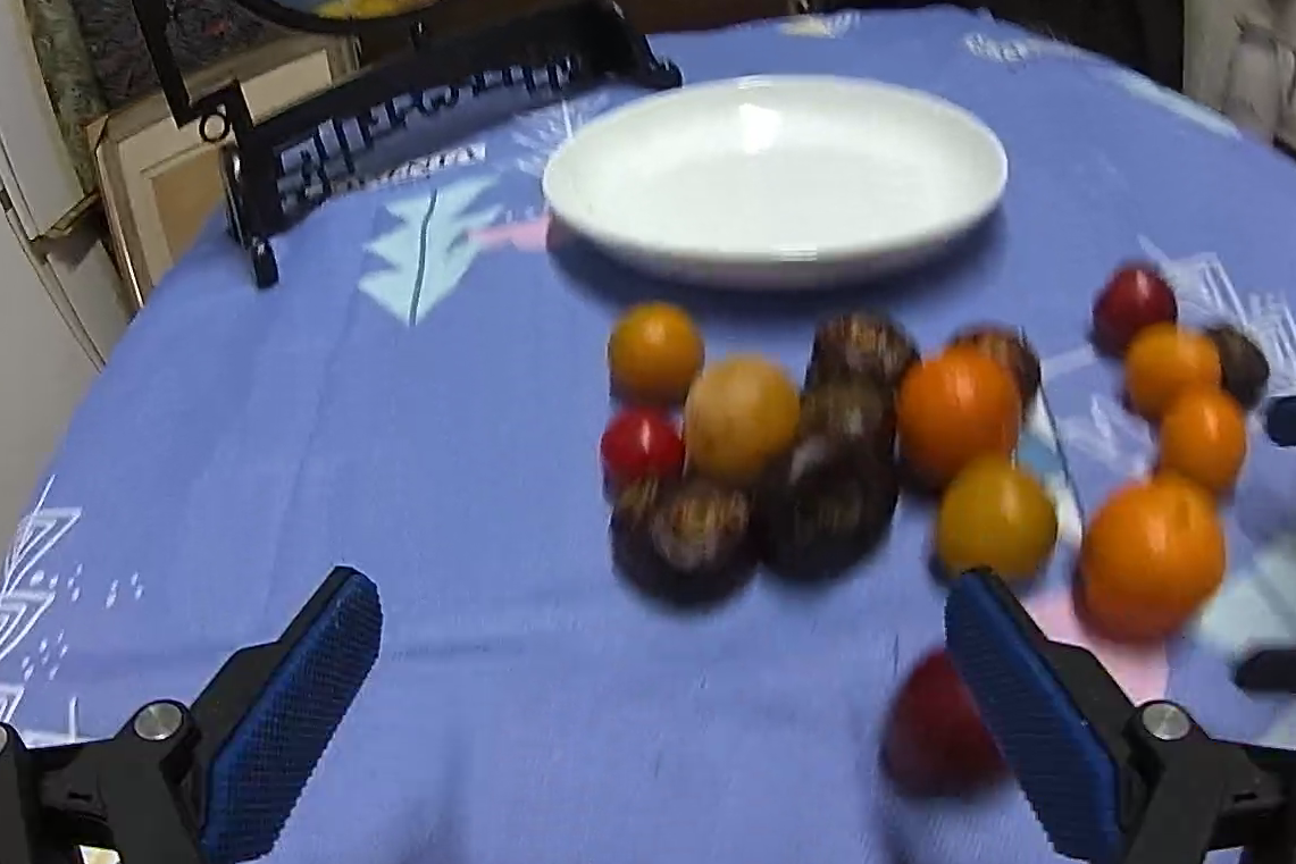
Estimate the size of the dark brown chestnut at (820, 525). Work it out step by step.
Real size ≈ 4.2 cm
Edge pixels: (810, 579), (837, 437)
Apparent size = √((837 - 810)² + (579 - 437)²) = 145 px
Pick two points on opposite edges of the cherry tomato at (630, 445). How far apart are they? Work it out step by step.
Real size ≈ 2.7 cm
Edge pixels: (600, 451), (682, 437)
Apparent size = √((682 - 600)² + (451 - 437)²) = 83 px
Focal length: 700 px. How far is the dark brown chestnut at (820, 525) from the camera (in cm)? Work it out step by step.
Distance from the camera = focal length · real size / apparent size = 700 · 4.2 / 145 = 20.3 cm
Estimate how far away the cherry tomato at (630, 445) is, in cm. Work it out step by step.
Distance from the camera = focal length · real size / apparent size = 700 · 2.7 / 83 = 22.8 cm
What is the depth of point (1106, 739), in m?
0.062
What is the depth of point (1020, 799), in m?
0.134
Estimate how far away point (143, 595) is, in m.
0.217
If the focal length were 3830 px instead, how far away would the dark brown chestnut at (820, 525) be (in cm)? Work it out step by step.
Distance from the camera = focal length · real size / apparent size = 3830 · 4.2 / 145 = 110.9 cm
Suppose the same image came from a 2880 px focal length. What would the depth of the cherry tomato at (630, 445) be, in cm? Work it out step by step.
Distance from the camera = focal length · real size / apparent size = 2880 · 2.7 / 83 = 93.7 cm
